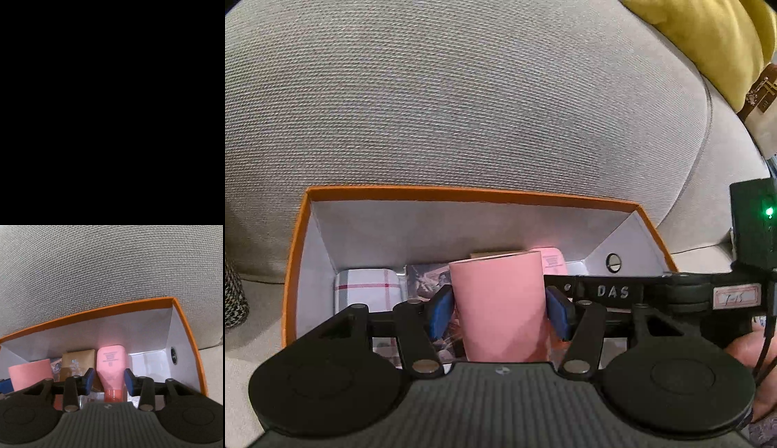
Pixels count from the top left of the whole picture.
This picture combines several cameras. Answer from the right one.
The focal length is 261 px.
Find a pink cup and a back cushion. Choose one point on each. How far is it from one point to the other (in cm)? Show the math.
Pink cup: pixel (501, 306), depth ≈ 12.0 cm
Back cushion: pixel (466, 103), depth ≈ 13.7 cm
Difference in the image plane ≈ 11.1 cm
Depth difference = 13.7 - 12.0 = 1.7 cm
Total distance = √(difference in the image plane² + depth difference²) = √(11.1² + 1.7²) = 11.2 cm
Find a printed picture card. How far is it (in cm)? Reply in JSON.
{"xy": [426, 281], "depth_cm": 20.2}
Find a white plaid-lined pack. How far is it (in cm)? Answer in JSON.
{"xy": [366, 288], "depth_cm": 17.9}
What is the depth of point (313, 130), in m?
0.110
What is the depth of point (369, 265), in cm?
19.3
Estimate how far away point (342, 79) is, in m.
0.101
